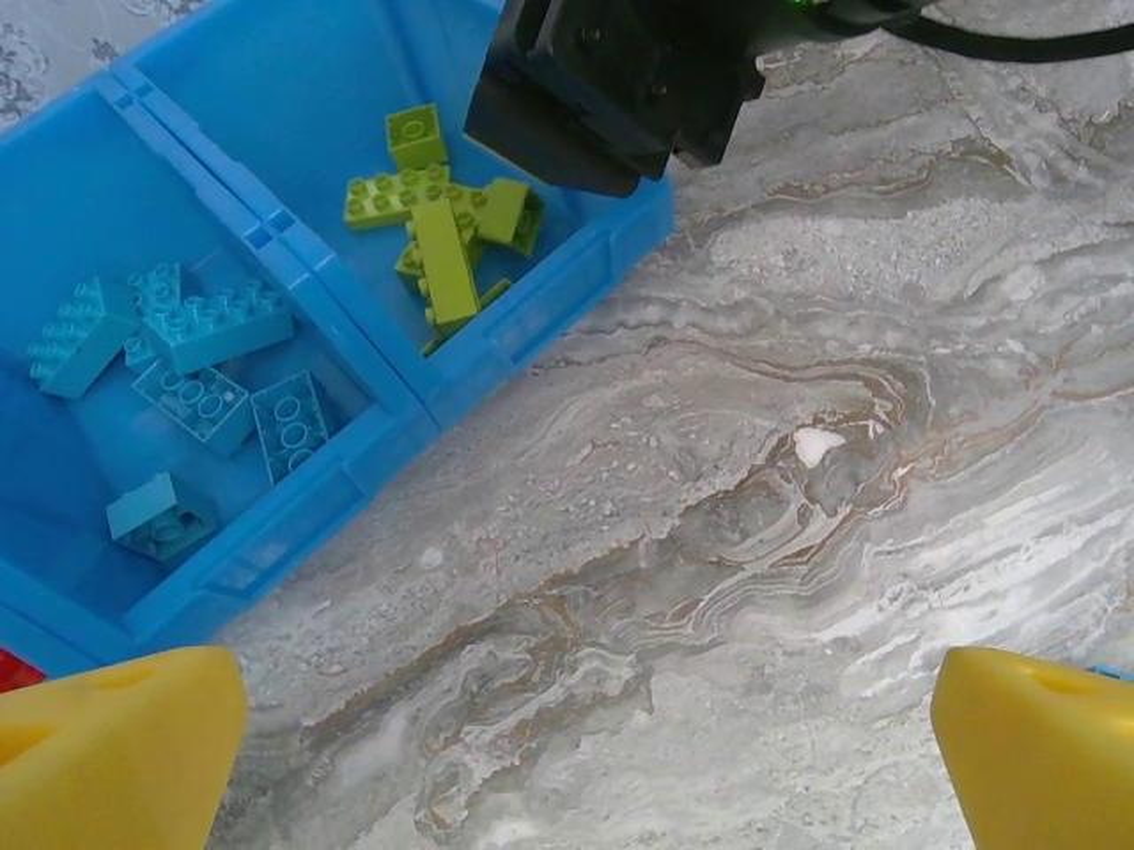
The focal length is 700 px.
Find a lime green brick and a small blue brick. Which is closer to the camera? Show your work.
Lime green brick: pixel (415, 140), depth ≈ 41.5 cm
Small blue brick: pixel (209, 406), depth ≈ 34.9 cm
Compare the depths: 34.9 < 41.5
Closer to the camera: small blue brick
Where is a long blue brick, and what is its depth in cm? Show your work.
Location: (80, 344)
Endpoints: (41, 390), (125, 285)
Size in pixels = √((125 − 41)² + (390 − 285)²) = 134 px
True size ≈ 7.1 cm
Depth = focal length × true size ÷ size in pixels = 700 × 7.1 ÷ 134 = 37.1 cm
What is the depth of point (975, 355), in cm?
31.7
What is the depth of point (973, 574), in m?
0.27
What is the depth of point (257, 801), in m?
0.28
